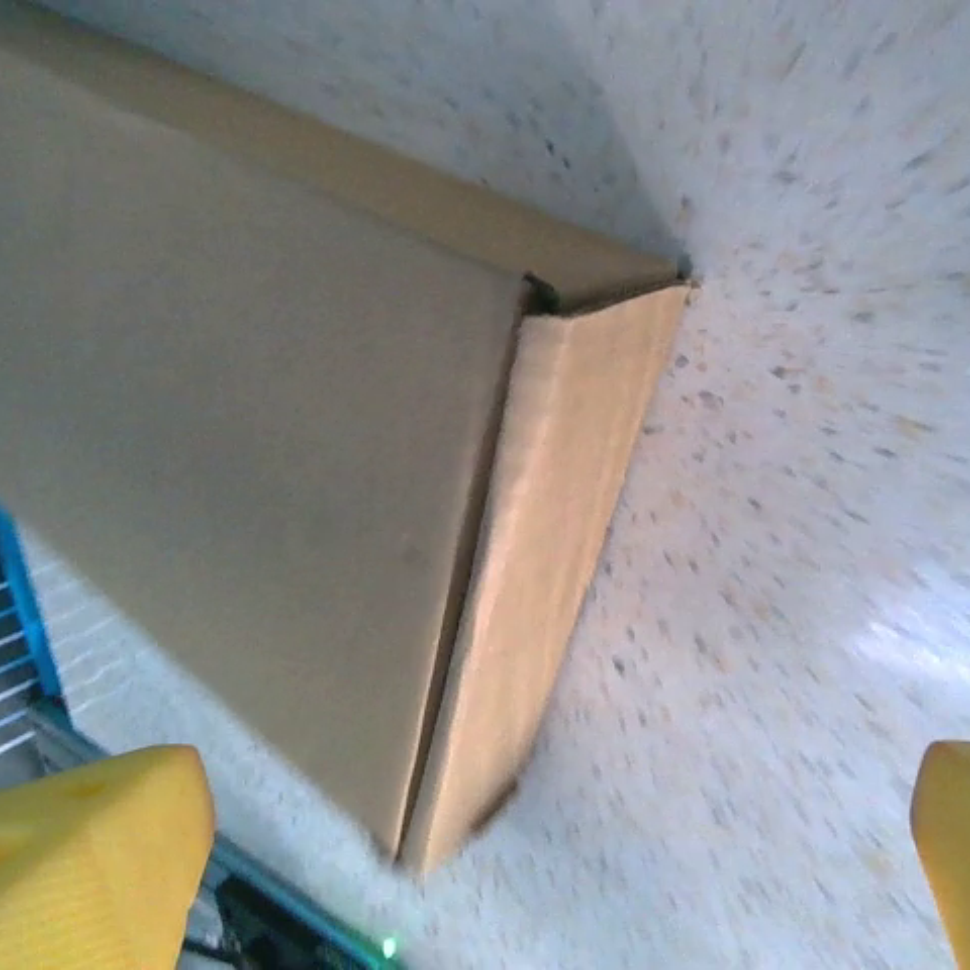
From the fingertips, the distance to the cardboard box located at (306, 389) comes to 4 in.
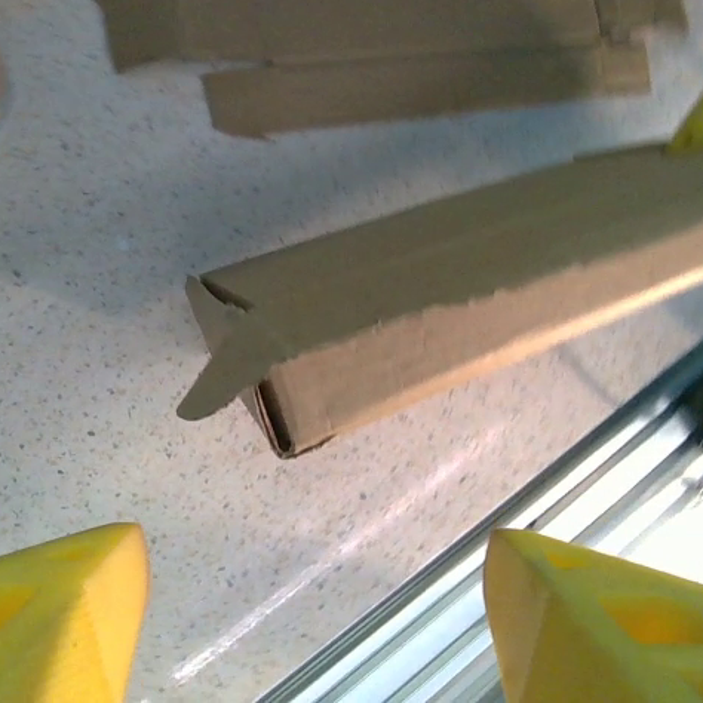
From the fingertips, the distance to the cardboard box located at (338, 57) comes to 15 in.
